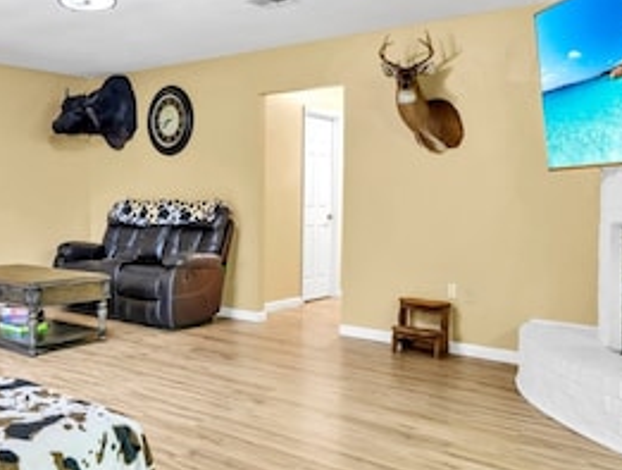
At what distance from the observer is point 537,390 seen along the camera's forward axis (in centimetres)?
422

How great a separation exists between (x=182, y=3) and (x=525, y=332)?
308 cm

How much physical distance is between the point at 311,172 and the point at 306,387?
11.9 feet

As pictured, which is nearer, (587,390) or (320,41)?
(587,390)

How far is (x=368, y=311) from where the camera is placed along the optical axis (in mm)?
5898

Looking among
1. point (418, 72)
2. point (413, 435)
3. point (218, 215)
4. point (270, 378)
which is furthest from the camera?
point (218, 215)

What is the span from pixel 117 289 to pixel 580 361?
3.71 m

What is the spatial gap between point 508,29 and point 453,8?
42cm

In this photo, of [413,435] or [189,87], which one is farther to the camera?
[189,87]

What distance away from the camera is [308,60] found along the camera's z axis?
6.12 metres

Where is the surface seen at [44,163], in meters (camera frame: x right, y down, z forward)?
(-2.93, -0.79, 7.00)

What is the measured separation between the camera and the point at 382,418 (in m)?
3.79

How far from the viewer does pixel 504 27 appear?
5.21 metres

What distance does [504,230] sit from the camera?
5299mm

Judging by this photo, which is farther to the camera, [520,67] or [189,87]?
[189,87]

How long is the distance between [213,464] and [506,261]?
303 cm

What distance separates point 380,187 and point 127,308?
2.43m

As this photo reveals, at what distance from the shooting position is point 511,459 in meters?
3.32

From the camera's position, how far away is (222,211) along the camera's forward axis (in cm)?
650

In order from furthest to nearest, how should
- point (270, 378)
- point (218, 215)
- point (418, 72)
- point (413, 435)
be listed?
point (218, 215), point (418, 72), point (270, 378), point (413, 435)

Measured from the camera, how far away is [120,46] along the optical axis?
5854 mm

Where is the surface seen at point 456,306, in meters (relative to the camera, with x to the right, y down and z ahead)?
(1.02, 0.54, 5.49)

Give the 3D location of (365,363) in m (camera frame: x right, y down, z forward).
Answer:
(0.34, 0.91, 5.03)
